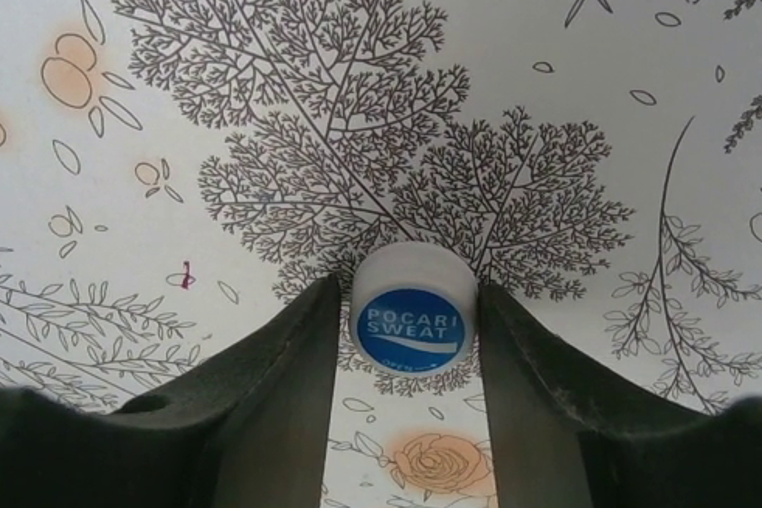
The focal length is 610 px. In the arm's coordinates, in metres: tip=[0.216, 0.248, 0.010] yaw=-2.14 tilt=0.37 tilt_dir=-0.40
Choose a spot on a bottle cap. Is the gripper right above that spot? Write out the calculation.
Bottle cap: pixel (413, 311)
Going straight down, the gripper lands at: (407, 293)
Offset right in the picture ≈ 0.003 m
Offset up in the picture ≈ 0.005 m, ignoring height (the point only appears below the landing spot because of the viewpoint)
Picture right, in the arm's axes = (cos(yaw), sin(yaw)) = (cos(-2.14), sin(-2.14)) = (-0.539, -0.842)
Picture up, in the arm's axes = (-sin(yaw), cos(yaw)) = (0.842, -0.539)
Move = offset right × picture right + offset up × picture up = 0.003 × (-0.539, -0.842) + 0.005 × (0.842, -0.539) = (0.003, -0.005) m
Target = tip + move = (0.216, 0.248) + (0.003, -0.005) = (0.219, 0.243) m
Distance to move = √(0.003² + (-0.005)²) = 0.006 m
Lined up (within 0.02 m)? 0.006 < 0.02, so yes
